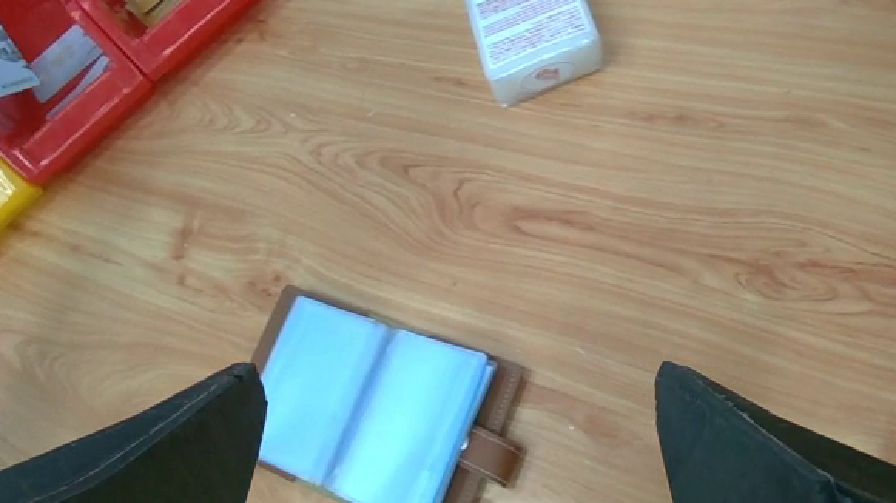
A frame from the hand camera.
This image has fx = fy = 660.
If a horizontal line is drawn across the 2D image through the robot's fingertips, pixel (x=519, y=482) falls below it.
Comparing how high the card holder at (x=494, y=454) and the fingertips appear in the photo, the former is lower.
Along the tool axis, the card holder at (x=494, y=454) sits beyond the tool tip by 7.1 cm.
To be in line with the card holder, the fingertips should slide 2.4 cm right.
